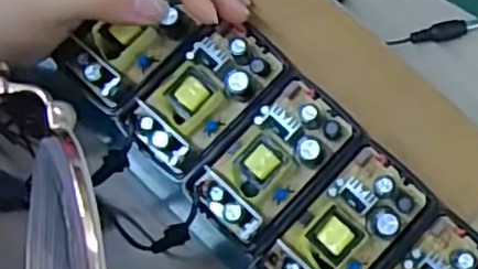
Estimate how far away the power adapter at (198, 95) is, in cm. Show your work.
Opposite edges: (261, 36), (147, 153)
Real size ≈ 8.0 cm
Size in pixels = √((261 - 147)² + (153 - 36)²) = 163 px
Focal length ≈ 690 px
Depth = focal length × real size / size in pixels = 690 × 8.0 / 163 = 33.9 cm
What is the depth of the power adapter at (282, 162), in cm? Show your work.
Opposite edges: (328, 100), (213, 221)
Real size ≈ 8.0 cm
Size in pixels = √((328 - 213)² + (221 - 100)²) = 167 px
Depth = focal length × real size / size in pixels = 690 × 8.0 / 167 = 33.1 cm
